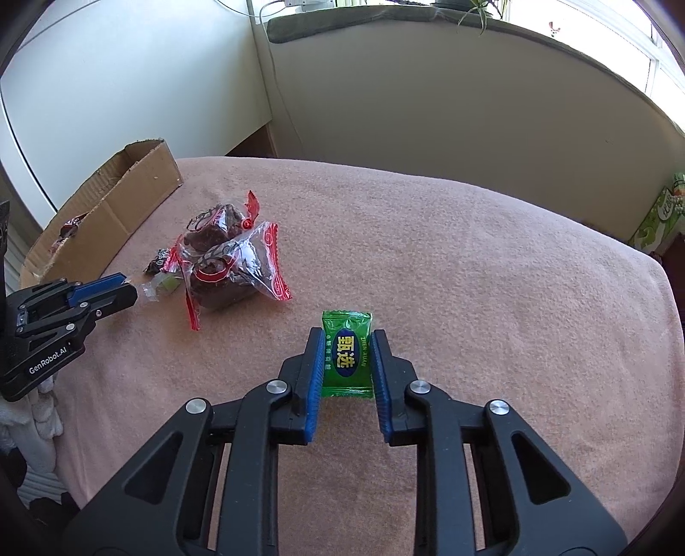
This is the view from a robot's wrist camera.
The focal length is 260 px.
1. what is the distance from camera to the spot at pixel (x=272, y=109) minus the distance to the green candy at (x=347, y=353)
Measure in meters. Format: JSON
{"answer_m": 0.522}
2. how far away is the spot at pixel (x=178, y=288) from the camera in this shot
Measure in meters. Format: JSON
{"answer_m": 0.173}
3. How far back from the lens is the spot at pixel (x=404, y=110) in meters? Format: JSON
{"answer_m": 0.512}
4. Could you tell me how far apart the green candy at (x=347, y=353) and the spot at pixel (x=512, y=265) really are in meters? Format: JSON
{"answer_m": 0.127}
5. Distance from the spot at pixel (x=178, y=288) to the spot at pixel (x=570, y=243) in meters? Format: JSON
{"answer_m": 0.317}
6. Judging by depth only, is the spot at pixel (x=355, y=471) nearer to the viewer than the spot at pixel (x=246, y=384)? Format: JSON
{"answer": true}
